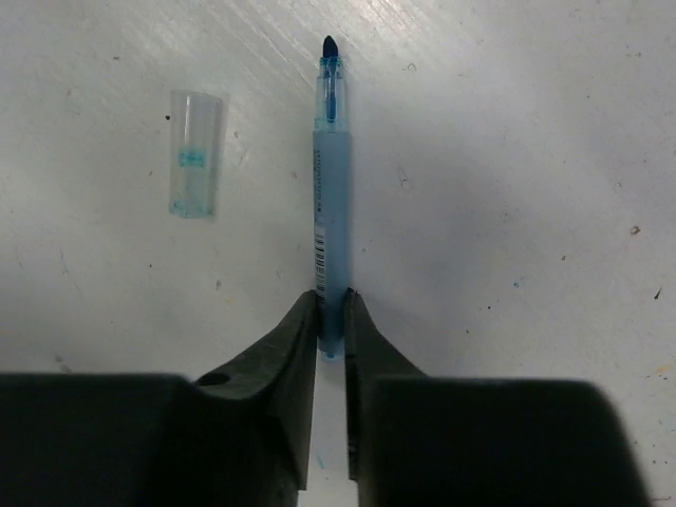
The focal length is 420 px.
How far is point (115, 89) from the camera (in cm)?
12.9
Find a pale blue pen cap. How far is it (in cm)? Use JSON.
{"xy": [195, 118], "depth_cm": 13.0}
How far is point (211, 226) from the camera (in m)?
0.14
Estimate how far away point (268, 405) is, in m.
0.06
